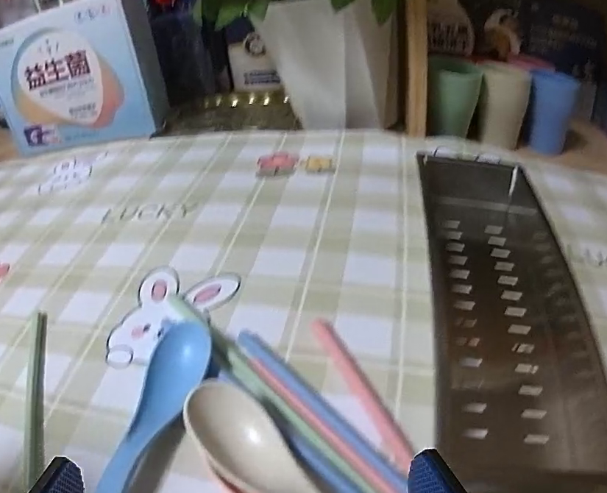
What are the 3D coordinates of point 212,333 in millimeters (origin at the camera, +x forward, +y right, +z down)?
(269, -55, 53)

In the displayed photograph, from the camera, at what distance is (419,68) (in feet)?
1.455

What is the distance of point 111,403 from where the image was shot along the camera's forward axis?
0.767 ft

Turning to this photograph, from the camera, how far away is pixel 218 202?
40.5 centimetres

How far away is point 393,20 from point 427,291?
327 mm

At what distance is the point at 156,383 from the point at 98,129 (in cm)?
53.5

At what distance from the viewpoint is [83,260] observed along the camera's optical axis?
1.152 ft

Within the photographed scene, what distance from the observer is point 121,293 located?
31.4 centimetres

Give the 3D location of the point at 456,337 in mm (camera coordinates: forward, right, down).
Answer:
(264, 95, 52)

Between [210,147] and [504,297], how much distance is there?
1.175 feet

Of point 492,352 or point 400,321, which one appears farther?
point 400,321

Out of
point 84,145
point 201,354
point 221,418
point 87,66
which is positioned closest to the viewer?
point 221,418

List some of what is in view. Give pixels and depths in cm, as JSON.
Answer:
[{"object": "beige spoon", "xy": [286, 482], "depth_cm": 17.7}, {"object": "perforated metal tray", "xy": [514, 327], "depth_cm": 26.9}, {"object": "blue-and-white box", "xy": [73, 77], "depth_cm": 58.6}, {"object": "blue spoon", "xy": [146, 438], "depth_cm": 19.7}]

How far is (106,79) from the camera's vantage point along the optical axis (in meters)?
0.588

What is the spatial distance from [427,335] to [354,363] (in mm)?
51

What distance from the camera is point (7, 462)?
0.199 metres

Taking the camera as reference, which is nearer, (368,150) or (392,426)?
(392,426)

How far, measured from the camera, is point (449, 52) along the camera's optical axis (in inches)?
23.99
